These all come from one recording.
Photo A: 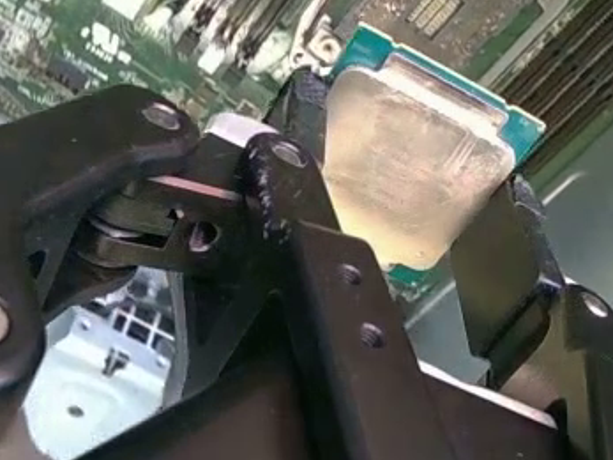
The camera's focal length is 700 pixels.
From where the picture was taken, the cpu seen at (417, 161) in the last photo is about 14 centimeters away.
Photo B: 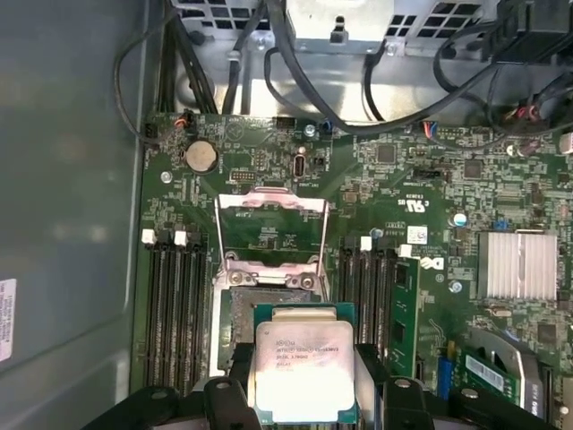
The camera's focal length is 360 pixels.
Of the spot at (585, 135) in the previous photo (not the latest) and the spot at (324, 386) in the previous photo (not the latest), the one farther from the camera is the spot at (585, 135) in the previous photo (not the latest).
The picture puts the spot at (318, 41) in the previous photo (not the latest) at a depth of 27 centimeters.
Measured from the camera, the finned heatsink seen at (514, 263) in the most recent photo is 22 centimeters away.
